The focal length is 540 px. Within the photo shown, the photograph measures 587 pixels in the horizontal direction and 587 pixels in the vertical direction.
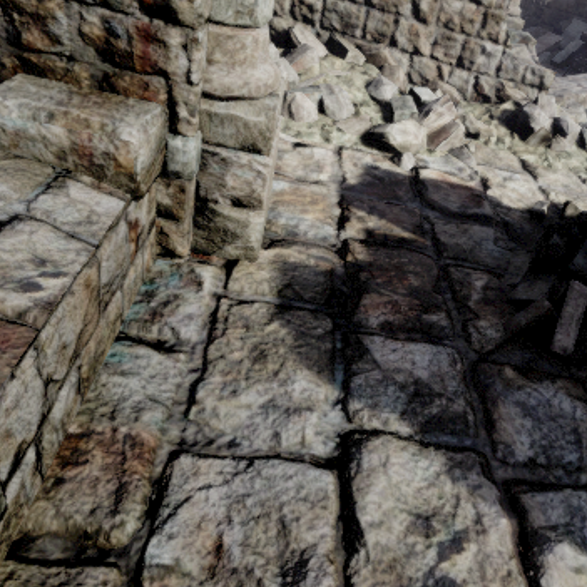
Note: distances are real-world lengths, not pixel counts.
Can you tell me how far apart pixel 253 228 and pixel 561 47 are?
15.9 meters

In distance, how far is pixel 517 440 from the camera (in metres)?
3.31

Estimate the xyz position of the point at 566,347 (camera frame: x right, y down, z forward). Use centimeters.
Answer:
(216, 42, 395)

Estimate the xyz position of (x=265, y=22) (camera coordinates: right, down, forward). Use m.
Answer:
(-0.17, -1.83, 3.65)

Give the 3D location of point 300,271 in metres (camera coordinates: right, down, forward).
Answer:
(0.08, -0.18, 4.45)

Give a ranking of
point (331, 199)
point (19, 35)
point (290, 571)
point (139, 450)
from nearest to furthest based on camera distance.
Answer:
point (290, 571) < point (139, 450) < point (19, 35) < point (331, 199)

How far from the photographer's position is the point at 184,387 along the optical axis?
10.9ft

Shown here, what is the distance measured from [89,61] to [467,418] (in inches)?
128

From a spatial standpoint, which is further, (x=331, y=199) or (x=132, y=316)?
(x=331, y=199)

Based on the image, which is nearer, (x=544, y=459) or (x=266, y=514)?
(x=266, y=514)

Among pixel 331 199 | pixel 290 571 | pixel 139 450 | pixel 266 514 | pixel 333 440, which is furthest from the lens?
pixel 331 199

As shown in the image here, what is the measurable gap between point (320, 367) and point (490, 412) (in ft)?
3.93

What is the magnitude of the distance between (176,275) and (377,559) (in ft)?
8.13

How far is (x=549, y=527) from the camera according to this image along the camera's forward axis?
9.35 feet

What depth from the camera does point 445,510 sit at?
9.39 feet

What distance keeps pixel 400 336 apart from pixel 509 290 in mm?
1453

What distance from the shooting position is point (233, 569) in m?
2.52

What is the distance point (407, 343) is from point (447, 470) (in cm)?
109

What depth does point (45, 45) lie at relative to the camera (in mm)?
3428

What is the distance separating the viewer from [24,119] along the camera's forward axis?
3.15m

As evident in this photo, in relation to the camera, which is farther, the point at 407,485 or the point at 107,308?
the point at 107,308

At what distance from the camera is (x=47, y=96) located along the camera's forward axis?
334cm

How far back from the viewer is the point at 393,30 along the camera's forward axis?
8212 mm
